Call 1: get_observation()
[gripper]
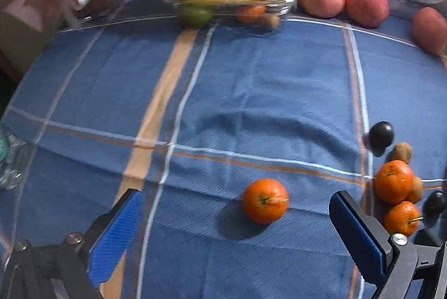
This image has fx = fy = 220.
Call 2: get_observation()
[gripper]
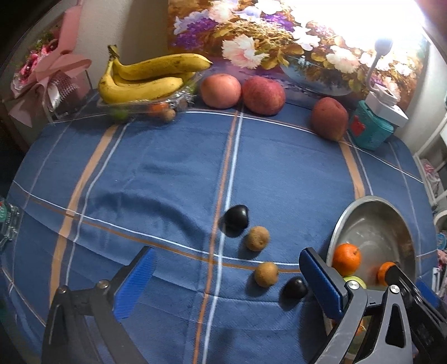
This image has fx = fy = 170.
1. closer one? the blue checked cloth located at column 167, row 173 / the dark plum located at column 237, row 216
The dark plum.
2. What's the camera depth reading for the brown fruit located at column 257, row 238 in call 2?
Approx. 6.5 inches.
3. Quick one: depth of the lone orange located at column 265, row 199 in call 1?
Approx. 6.3 inches.
